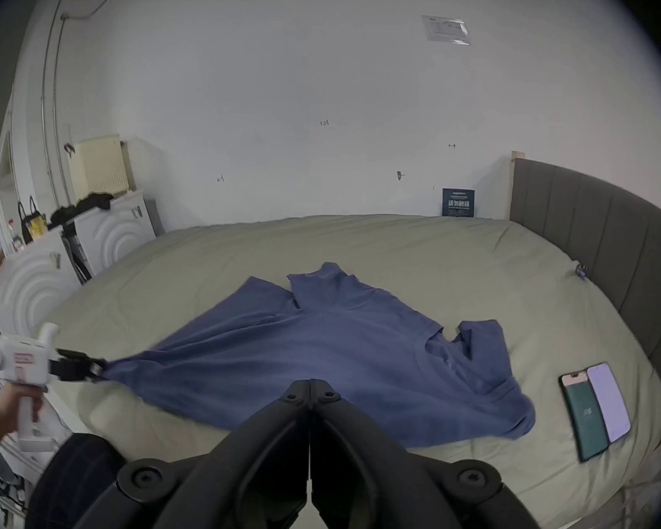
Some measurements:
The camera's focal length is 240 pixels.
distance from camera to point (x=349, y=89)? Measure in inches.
36.4 in
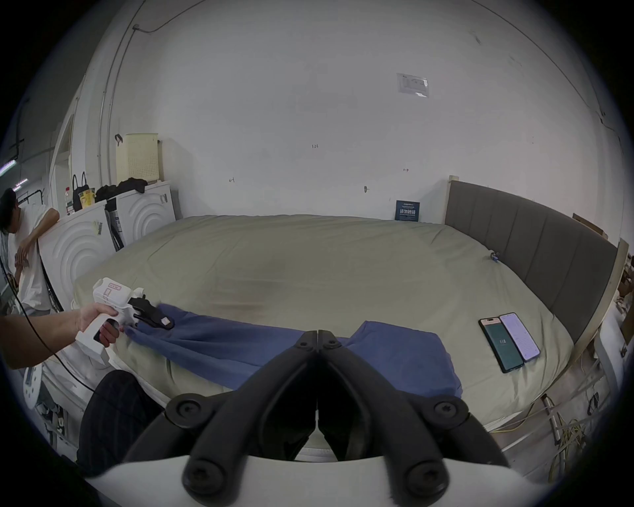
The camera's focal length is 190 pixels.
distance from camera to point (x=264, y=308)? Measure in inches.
16.4 in
